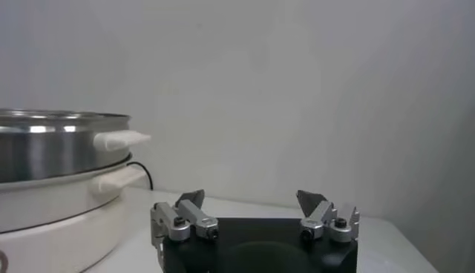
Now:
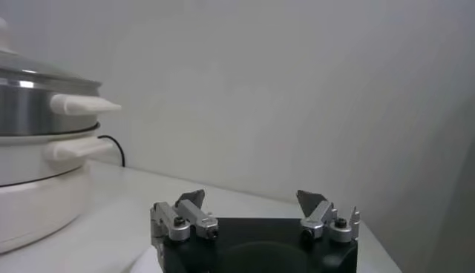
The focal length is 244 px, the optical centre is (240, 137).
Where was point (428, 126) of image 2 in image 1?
[451, 123]
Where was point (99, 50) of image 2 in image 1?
[120, 82]
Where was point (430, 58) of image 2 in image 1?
[444, 55]
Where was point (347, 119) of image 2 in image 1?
[365, 124]
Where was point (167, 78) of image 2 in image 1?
[185, 101]
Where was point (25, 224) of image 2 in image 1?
[78, 254]
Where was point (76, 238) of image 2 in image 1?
[121, 264]
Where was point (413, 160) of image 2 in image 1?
[438, 159]
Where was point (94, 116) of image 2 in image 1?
[127, 147]
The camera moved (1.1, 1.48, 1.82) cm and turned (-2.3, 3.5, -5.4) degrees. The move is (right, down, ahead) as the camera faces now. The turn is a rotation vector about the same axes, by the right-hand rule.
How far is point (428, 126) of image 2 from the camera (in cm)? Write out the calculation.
Same point in image 1: (451, 123)
Lens distortion: small
Without the rotation = (451, 123) rotated by (2.3, -3.5, 5.4) degrees = (427, 132)
Shift in y = 132 - 126 = 6 px, too small to triangulate
Depth by eye ≈ 52.5 cm
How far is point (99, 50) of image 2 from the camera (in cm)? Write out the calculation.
Same point in image 1: (120, 82)
Lens distortion: small
Without the rotation = (120, 82) rotated by (2.3, -3.5, 5.4) degrees = (106, 57)
Shift in x = 106 - 99 = 7 px, too small to triangulate
Depth by eye ≈ 65.4 cm
